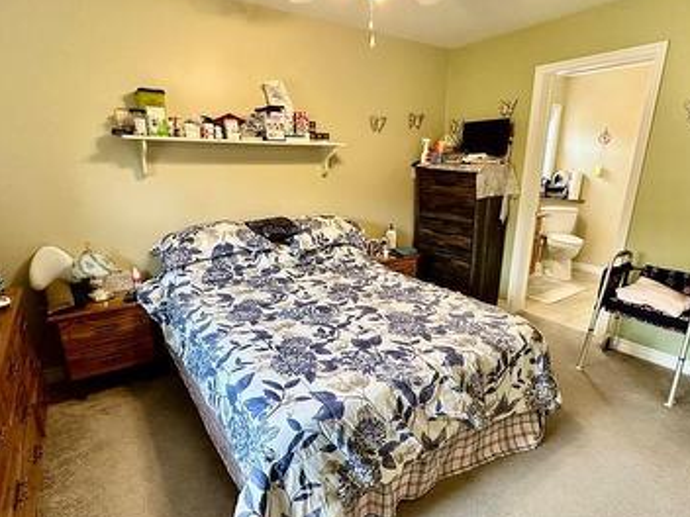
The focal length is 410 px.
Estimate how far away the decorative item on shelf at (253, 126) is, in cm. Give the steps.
Edge pixels: (255, 108), (255, 138)
Physical size: about 21.2 cm
Size in the image = 138 - 108 = 30 px
Distance from the camera = focal length * physical size / size in the image = 410 * 21.2 / 30 = 289.7 cm
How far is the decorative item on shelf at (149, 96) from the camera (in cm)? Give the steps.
Edge pixels: (132, 98), (166, 96)
Physical size: about 20.2 cm
Size in the image = sqrt((166 - 132)^2 + (98 - 96)^2) = 34 px
Distance from the camera = focal length * physical size / size in the image = 410 * 20.2 / 34 = 243.6 cm
